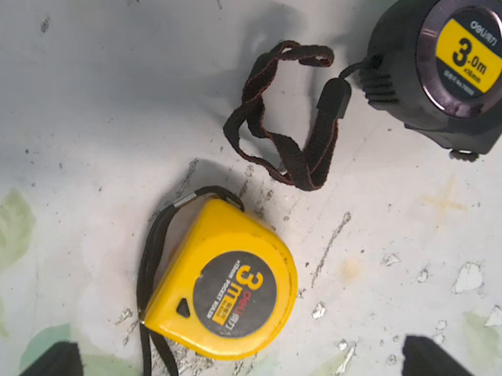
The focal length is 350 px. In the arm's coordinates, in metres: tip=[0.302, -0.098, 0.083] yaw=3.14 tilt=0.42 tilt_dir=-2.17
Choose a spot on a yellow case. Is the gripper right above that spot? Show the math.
Yellow case: pixel (232, 261)
Spot straight below the gripper: (211, 266)
Offset right in the image ≈ 0.008 m
Offset up in the image ≈ 0.001 m
Image right, in the arm's axes = (cos(yaw), sin(yaw)) = (cos(3.14), sin(3.14)) = (-1.000, 0.002)
Image up, in the arm's axes = (-sin(yaw), cos(yaw)) = (-0.002, -1.000)
Move = offset right * image right + offset up * image up = 0.008 * (-1.000, 0.002) + 0.001 * (-0.002, -1.000) = (-0.008, -0.001) m
Target = tip + move = (0.302, -0.098) + (-0.008, -0.001) = (0.294, -0.099) m
Distance to move = sqrt((-0.008)^2 + (-0.001)^2) = 0.008 m
Lined up (within 0.02 m)? 0.008 < 0.02, so yes
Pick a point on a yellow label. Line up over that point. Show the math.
Yellow label: pixel (465, 55)
Spot straight below the gripper: (211, 266)
Offset right in the image ≈ 0.102 m
Offset up in the image ≈ 0.078 m
Image right, in the arm's axes = (cos(yaw), sin(yaw)) = (cos(3.14), sin(3.14)) = (-1.000, 0.002)
Image up, in the arm's axes = (-sin(yaw), cos(yaw)) = (-0.002, -1.000)
Move = offset right * image right + offset up * image up = 0.102 * (-1.000, 0.002) + 0.078 * (-0.002, -1.000) = (-0.102, -0.078) m
Target = tip + move = (0.302, -0.098) + (-0.102, -0.078) = (0.200, -0.176) m
Distance to move = sqrt((-0.102)^2 + (-0.078)^2) = 0.128 m
Lined up before the move (within 0.02 m)? 0.128 >= 0.02, so no
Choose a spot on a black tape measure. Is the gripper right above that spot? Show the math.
Black tape measure: pixel (437, 68)
Spot straight below the gripper: (211, 266)
Offset right in the image ≈ 0.089 m
Offset up in the image ≈ 0.073 m
Image right, in the arm's axes = (cos(yaw), sin(yaw)) = (cos(3.14), sin(3.14)) = (-1.000, 0.002)
Image up, in the arm's axes = (-sin(yaw), cos(yaw)) = (-0.002, -1.000)
Move = offset right * image right + offset up * image up = 0.089 * (-1.000, 0.002) + 0.073 * (-0.002, -1.000) = (-0.089, -0.073) m
Target = tip + move = (0.302, -0.098) + (-0.089, -0.073) = (0.213, -0.171) m
Distance to move = sqrt((-0.089)^2 + (-0.073)^2) = 0.115 m
Lined up (within 0.02 m)? 0.115 >= 0.02, so no
